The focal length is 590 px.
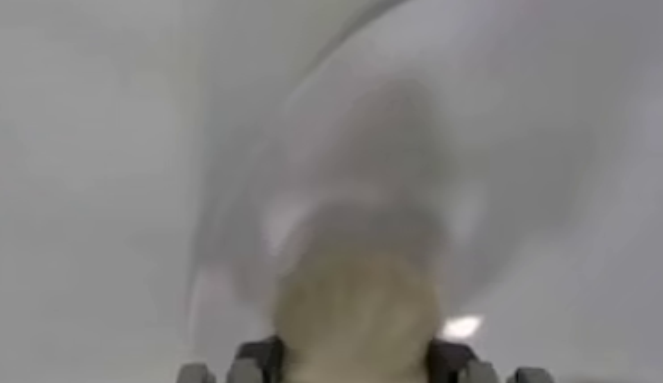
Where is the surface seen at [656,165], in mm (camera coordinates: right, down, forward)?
(132, -10, 241)

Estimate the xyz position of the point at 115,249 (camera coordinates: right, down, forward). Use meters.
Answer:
(-0.096, 0.026, 0.261)

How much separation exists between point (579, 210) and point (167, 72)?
0.185 m

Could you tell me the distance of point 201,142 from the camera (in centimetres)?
26.0

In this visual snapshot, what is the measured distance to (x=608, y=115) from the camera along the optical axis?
240 millimetres

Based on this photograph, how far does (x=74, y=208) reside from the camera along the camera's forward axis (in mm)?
262

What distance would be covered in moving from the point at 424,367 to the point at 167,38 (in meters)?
0.177

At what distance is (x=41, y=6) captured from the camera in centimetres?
26.5

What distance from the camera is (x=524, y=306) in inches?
9.67

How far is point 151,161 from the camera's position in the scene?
10.26 inches

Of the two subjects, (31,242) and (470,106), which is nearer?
(470,106)

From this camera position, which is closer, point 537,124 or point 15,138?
point 537,124

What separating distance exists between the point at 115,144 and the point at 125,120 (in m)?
0.011

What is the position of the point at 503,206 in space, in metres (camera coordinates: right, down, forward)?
(0.070, 0.006, 0.244)

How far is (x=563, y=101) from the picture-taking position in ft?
0.785

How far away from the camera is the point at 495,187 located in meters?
0.243

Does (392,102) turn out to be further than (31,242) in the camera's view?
No

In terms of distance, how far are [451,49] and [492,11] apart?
0.020 metres

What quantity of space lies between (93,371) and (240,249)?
3.72 inches

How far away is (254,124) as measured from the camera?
10.16 inches

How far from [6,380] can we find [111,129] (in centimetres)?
12.4
